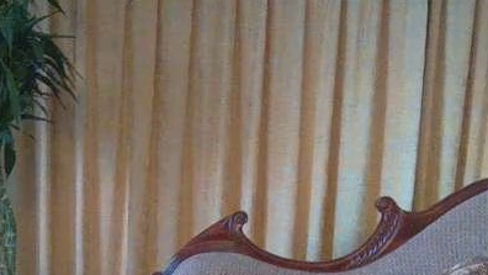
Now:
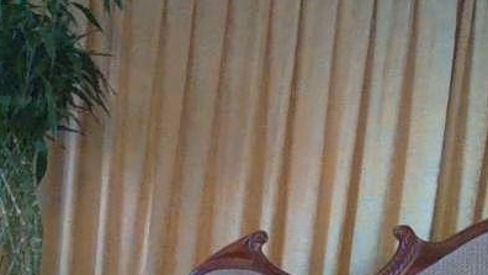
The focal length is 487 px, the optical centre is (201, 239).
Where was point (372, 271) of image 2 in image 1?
[356, 246]
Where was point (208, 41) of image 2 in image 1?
[176, 18]
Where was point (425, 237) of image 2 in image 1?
[408, 207]
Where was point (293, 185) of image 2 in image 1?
[272, 163]
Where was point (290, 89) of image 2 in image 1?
[263, 64]
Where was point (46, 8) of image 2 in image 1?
out of view
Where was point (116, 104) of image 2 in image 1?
[85, 89]
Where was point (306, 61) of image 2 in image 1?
[277, 34]
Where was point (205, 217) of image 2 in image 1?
[184, 201]
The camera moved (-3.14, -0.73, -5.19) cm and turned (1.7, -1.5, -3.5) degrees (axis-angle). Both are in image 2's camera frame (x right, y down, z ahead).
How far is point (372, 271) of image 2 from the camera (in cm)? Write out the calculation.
In image 1: (356, 246)
Lens distortion: small
Without the rotation = (356, 246) rotated by (-1.7, 1.5, 3.5) degrees = (369, 271)
Shift in x = 369 - 372 = -3 px, too small to triangulate
Estimated depth ≈ 241.5 cm
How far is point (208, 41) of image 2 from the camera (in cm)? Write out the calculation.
In image 1: (176, 18)
Lens distortion: small
Without the rotation = (176, 18) rotated by (-1.7, 1.5, 3.5) degrees = (202, 35)
Shift in x = 202 - 208 = -6 px, too small to triangulate
Estimated depth ≈ 246.3 cm
